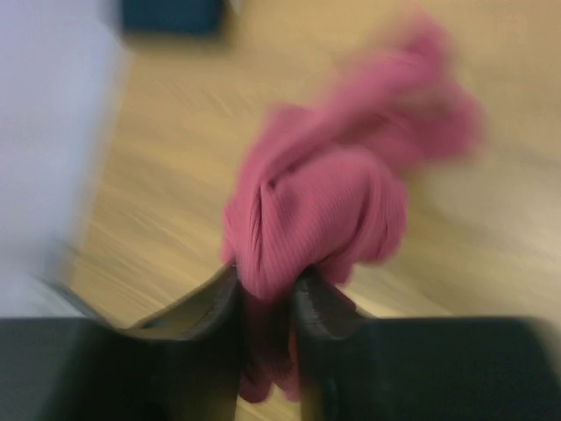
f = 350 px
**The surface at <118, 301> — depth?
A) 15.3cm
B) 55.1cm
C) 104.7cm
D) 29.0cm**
B) 55.1cm

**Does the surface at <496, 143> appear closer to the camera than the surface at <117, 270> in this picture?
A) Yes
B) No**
A) Yes

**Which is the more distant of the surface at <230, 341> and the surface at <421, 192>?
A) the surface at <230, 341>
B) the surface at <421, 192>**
B) the surface at <421, 192>

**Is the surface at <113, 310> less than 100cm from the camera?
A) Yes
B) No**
A) Yes

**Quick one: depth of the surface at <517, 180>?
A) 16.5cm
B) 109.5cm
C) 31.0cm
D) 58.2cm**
C) 31.0cm

